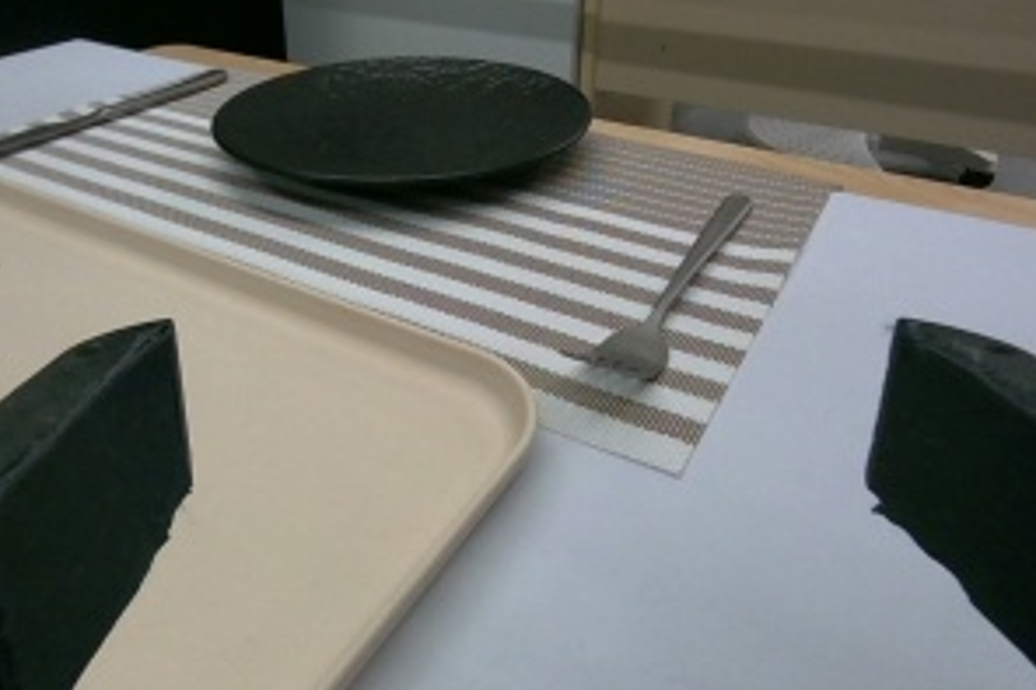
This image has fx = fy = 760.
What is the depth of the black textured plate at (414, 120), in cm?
40.9
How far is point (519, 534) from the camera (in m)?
0.20
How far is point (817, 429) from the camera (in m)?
0.23
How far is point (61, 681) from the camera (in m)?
0.07
